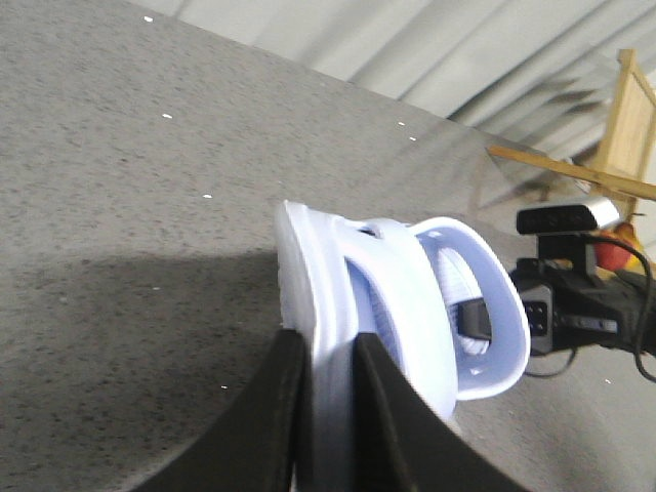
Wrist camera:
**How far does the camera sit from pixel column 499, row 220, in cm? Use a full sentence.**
The camera is separated from pixel column 499, row 220 by 82.4 centimetres.

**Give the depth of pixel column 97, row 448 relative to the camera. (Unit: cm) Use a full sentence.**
Seen from the camera, pixel column 97, row 448 lies at a depth of 23.1 centimetres.

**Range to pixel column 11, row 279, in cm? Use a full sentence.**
The camera is separated from pixel column 11, row 279 by 24.0 centimetres.

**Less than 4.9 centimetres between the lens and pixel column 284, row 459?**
no

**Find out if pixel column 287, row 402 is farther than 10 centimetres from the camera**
no

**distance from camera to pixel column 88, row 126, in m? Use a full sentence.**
In this image, the depth of pixel column 88, row 126 is roughly 0.316 metres.

